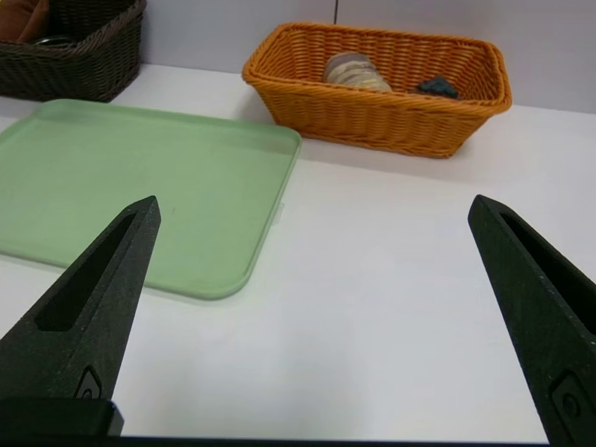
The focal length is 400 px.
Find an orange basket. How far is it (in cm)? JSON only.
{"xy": [403, 121], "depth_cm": 44.9}
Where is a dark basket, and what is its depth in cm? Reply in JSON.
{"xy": [85, 70], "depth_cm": 54.0}
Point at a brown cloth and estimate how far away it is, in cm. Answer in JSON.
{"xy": [19, 20], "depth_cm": 59.5}
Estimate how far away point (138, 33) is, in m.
0.625
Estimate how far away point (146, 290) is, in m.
0.356
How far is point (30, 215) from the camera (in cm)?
42.5
